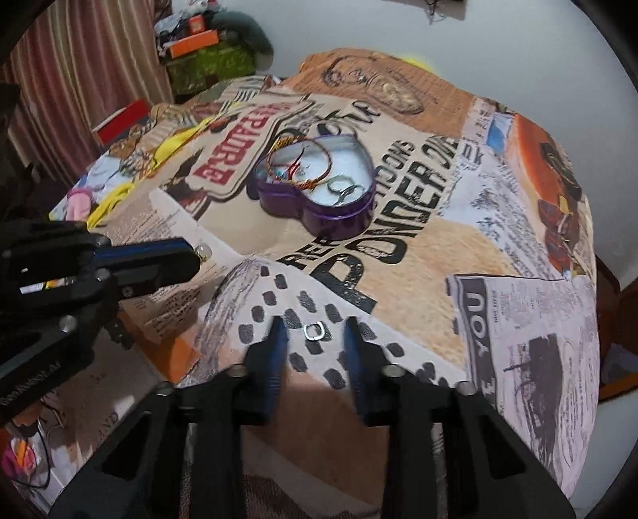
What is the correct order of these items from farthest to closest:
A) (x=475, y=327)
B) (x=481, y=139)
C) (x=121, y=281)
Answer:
(x=481, y=139) > (x=475, y=327) > (x=121, y=281)

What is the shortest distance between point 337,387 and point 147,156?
2.463 ft

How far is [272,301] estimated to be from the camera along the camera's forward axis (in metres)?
0.133

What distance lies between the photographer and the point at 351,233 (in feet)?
0.588

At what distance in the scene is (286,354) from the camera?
0.115m

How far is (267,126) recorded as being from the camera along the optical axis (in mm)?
262

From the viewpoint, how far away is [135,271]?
0.087 meters

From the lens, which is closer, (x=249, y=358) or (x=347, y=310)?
(x=249, y=358)

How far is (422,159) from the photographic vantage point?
0.763 feet

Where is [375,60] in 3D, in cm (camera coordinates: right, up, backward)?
(15.8, 49.8, -43.6)

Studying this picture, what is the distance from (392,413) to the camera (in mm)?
62

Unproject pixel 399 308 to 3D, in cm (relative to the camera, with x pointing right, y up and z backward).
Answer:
(5.0, -2.5, -13.0)

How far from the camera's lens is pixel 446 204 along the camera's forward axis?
0.203 m

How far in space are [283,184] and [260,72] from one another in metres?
1.756

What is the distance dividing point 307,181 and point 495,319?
0.577ft

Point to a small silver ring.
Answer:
(313,331)

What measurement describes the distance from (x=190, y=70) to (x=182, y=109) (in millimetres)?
713
